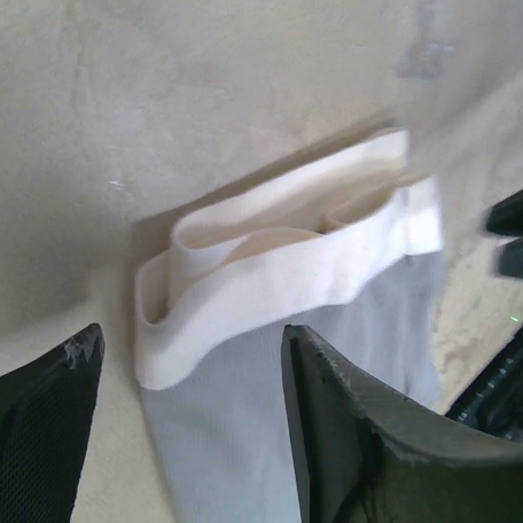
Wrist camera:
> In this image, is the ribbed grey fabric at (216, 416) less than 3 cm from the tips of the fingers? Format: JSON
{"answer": false}
